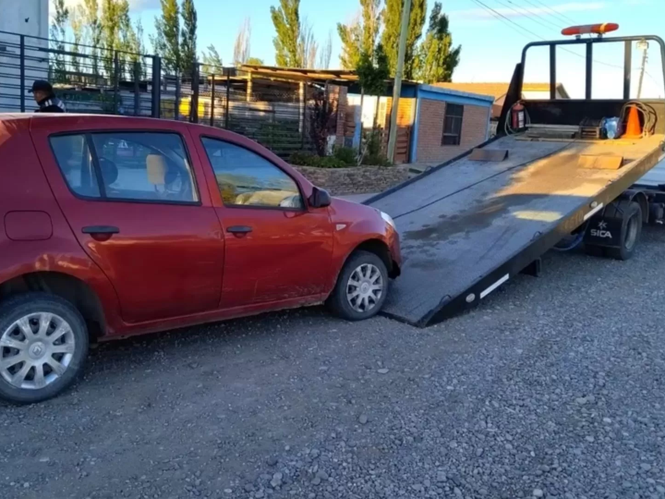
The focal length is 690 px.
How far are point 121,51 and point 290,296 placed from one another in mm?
9764

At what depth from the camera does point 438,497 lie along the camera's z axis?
3.35m

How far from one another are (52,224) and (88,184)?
0.38m

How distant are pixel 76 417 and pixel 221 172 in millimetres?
1942

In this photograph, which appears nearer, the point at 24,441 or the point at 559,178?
the point at 24,441

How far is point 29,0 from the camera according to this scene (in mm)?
17298

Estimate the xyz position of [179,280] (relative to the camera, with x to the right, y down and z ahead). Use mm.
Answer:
(-1025, 209, 4588)

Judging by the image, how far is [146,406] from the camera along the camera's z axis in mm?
4141

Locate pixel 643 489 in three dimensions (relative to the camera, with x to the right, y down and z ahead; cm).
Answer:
(155, 120, 352)

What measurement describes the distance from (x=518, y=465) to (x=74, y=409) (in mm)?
2544

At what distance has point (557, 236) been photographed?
7.15 metres

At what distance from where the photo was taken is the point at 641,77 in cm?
1183

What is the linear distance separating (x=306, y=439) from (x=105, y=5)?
35774 mm

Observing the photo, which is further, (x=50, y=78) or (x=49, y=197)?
(x=50, y=78)

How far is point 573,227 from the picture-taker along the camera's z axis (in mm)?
7425

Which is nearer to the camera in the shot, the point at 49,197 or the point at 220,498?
the point at 220,498

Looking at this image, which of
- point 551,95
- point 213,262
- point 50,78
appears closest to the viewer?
point 213,262

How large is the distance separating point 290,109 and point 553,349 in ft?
44.3

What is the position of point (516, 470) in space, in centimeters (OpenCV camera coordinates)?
(96, 115, 365)

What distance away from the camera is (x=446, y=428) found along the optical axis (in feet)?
13.4

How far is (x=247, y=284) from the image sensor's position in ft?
16.5

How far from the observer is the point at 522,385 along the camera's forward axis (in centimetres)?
481

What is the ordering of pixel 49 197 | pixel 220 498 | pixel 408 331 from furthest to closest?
1. pixel 408 331
2. pixel 49 197
3. pixel 220 498
